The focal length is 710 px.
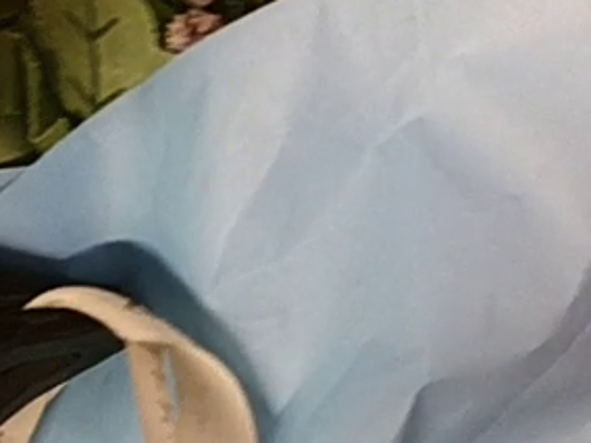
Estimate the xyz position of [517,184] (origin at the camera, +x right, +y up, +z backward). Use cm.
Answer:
(4.2, 0.8, -13.0)

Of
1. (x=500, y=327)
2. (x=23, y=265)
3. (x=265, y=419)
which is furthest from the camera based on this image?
(x=23, y=265)

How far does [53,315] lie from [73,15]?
0.233 ft

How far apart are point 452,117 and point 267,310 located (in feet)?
0.188

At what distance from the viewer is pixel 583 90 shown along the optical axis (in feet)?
0.415

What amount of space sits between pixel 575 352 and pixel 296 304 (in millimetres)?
60

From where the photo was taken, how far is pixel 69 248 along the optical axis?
174 mm

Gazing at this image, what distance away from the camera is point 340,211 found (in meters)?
0.144

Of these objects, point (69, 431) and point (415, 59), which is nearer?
point (415, 59)

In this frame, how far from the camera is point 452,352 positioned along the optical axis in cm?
13.2

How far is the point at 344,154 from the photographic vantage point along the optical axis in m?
0.142

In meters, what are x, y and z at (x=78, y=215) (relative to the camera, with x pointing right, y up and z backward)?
(-0.054, 0.002, -0.170)

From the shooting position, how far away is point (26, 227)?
17.2cm

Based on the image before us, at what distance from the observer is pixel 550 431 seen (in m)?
0.144

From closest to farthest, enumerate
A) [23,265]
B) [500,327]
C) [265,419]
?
[500,327], [265,419], [23,265]

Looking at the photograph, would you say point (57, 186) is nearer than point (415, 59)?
No

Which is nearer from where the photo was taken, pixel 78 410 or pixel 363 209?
pixel 363 209

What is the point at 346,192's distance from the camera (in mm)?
143

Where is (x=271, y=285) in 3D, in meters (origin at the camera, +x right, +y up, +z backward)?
(-0.005, -0.014, -0.152)

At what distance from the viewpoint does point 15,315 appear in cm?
15.6

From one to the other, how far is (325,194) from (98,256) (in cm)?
6.5

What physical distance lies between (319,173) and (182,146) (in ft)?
0.109
